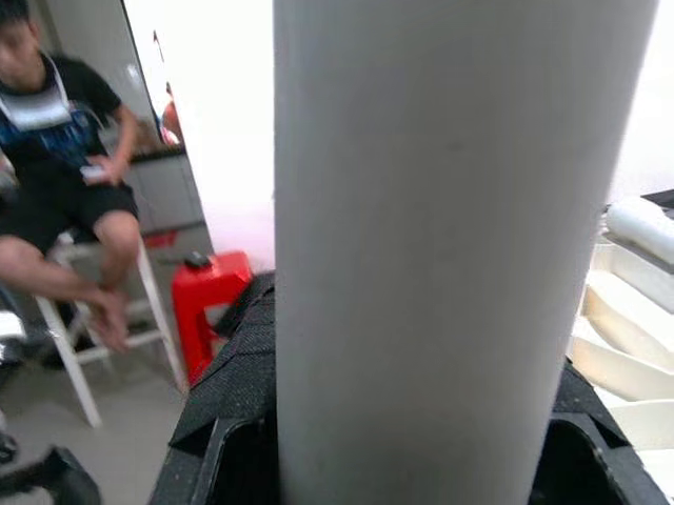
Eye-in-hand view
Input: In this picture, how far from the camera is the pole near (x=454, y=241)? Use cm. Number only.
Output: 4.5
Input: How far away from the viewer does the point at (x=560, y=412) sit? Use cm. Number only.
Output: 6.5
Input: Please compare the point at (x=184, y=52) and the point at (x=622, y=460) and say which is nearer to the camera.
Output: point at (x=622, y=460)
